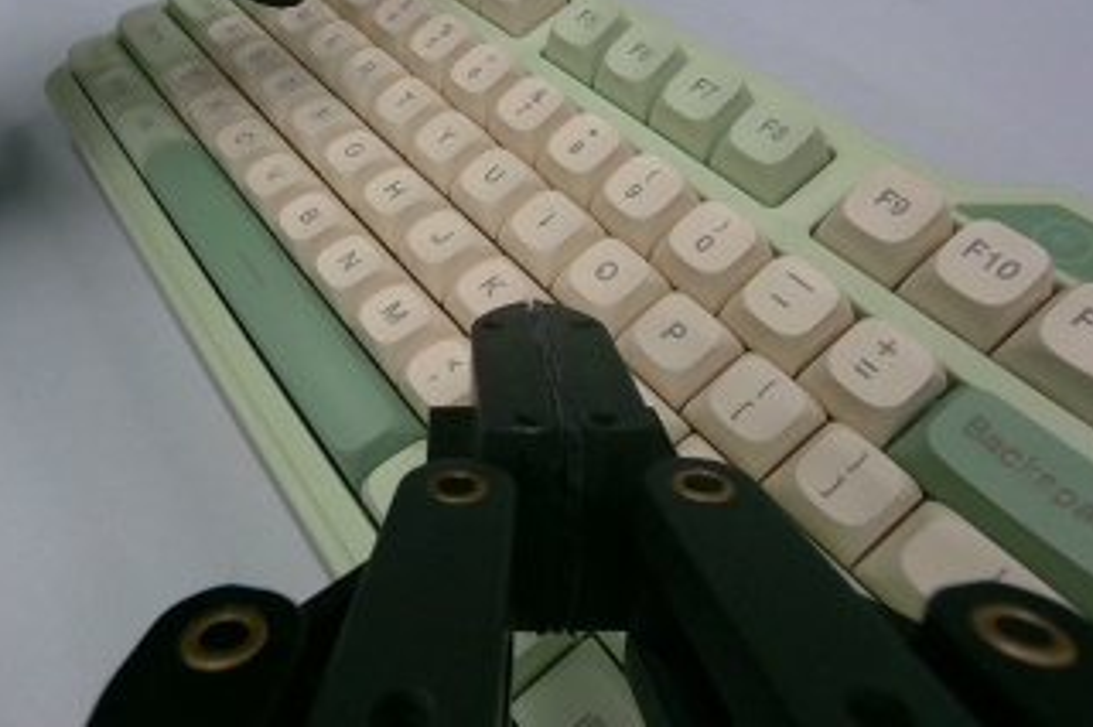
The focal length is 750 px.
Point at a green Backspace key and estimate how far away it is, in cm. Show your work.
Pixel: (1046, 476)
Edges: (1006, 548), (1077, 456)
Span in pixels = √((1077 − 1006)² + (548 − 456)²) = 116 px
Actual span ≈ 1.7 cm
Depth = focal length × actual span / span in pixels = 750 × 1.7 / 116 = 11.0 cm
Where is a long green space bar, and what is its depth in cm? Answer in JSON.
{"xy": [257, 295], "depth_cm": 16.8}
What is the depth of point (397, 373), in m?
0.15
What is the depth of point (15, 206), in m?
0.25
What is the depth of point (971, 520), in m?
0.11
